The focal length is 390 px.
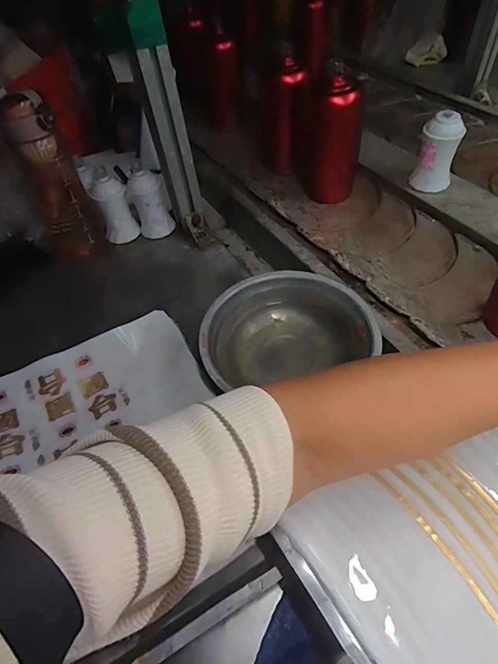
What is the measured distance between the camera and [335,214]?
627 millimetres

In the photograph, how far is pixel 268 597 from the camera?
0.340 metres

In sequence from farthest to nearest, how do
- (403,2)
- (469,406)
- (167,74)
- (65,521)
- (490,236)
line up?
(403,2) > (490,236) > (167,74) > (469,406) > (65,521)

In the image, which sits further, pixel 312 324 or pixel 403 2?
pixel 403 2

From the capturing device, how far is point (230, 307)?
0.500 meters

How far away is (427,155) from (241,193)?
0.290m

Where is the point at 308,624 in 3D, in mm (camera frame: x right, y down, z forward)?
(49, 241, 323)

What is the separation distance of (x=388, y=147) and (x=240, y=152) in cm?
26.8

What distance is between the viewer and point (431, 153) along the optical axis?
57.4cm

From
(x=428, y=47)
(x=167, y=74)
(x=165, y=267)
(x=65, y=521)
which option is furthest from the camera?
(x=428, y=47)

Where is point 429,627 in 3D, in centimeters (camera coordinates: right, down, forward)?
(12.9, 21.1, 28.0)

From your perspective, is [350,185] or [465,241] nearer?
[465,241]

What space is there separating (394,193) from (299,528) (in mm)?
533

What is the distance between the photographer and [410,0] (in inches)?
42.07

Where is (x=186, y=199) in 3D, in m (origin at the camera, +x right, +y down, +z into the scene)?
(-0.099, -0.209, 0.618)

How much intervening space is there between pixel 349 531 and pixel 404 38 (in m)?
1.267

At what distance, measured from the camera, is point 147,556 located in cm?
17.6

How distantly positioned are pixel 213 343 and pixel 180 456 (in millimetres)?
271

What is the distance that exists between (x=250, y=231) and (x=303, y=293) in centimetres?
20.9

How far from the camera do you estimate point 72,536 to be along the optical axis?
0.533 feet

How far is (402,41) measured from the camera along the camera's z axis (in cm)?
106.0

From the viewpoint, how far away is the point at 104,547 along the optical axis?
16.5cm

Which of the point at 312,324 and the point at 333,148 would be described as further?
the point at 333,148
